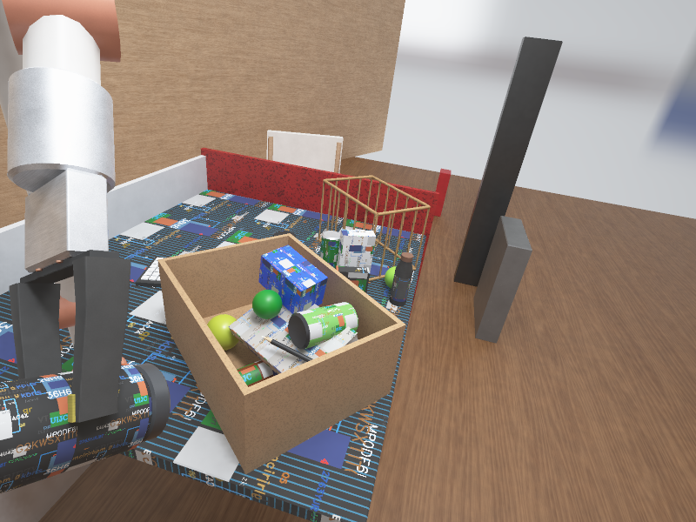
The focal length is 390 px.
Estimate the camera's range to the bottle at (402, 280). 39.0 inches.
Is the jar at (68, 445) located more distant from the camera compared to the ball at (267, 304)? No.
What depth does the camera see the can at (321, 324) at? 27.2 inches.
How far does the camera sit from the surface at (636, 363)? 82.6 inches.
